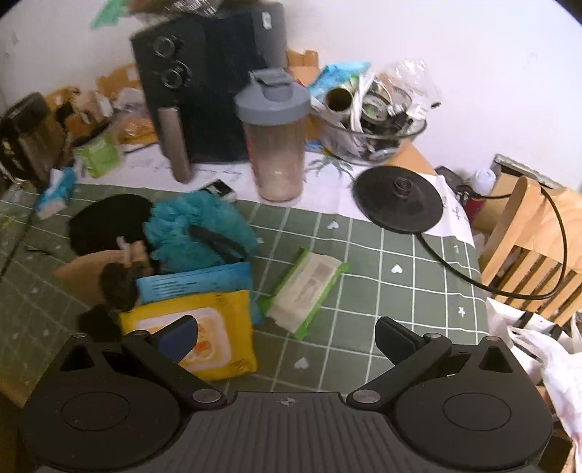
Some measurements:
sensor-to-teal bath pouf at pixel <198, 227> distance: 0.26 metres.
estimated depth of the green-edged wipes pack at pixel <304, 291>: 0.29 metres.
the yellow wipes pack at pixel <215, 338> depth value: 0.24 metres.
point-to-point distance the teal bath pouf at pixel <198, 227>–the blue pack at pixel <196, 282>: 0.06 metres.
